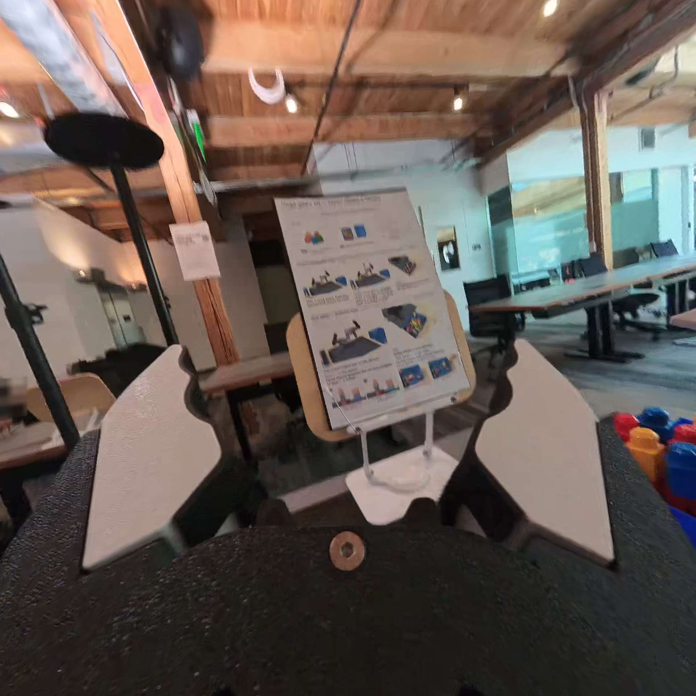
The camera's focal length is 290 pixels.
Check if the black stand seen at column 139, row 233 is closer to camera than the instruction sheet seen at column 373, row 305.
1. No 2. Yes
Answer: 1
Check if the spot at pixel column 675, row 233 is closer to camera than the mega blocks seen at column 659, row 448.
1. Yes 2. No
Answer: 2
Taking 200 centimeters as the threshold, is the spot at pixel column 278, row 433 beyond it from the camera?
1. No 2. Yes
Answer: 2
